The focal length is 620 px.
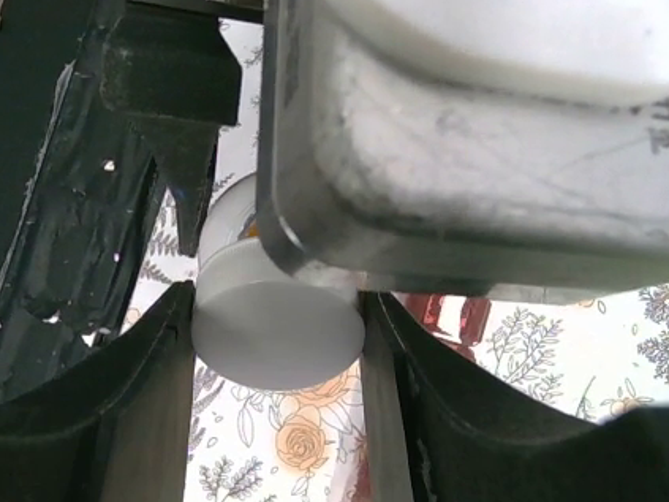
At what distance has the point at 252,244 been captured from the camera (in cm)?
12.9

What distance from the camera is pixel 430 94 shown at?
0.044 m

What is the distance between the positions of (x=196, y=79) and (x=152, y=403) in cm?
4.9

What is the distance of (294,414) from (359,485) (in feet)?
0.891

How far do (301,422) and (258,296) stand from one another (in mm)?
226

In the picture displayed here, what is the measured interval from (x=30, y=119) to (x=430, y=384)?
331 mm

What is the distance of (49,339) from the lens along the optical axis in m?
0.346

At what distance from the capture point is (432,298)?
32.3 centimetres

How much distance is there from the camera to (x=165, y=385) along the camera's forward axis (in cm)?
8.7

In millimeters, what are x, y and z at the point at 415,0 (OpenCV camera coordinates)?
(5, -17, 41)

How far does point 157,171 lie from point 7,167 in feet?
0.293

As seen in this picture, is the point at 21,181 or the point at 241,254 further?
the point at 21,181

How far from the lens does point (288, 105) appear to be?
4.8 cm

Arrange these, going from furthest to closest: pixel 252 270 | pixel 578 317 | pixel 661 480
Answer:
pixel 578 317, pixel 252 270, pixel 661 480

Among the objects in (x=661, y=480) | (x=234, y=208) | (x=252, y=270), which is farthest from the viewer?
(x=234, y=208)

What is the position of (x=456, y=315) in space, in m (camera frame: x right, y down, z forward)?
(0.063, 0.034, 0.332)

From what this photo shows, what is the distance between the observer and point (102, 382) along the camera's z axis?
8.7 centimetres

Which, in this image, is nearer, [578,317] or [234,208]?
[234,208]

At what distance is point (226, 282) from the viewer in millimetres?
126

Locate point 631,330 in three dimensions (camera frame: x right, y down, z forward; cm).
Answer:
(15.1, 4.0, 33.0)

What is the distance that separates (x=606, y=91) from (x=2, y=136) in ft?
1.214

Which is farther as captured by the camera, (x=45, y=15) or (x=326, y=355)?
(x=45, y=15)

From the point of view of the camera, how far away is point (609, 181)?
0.048 m
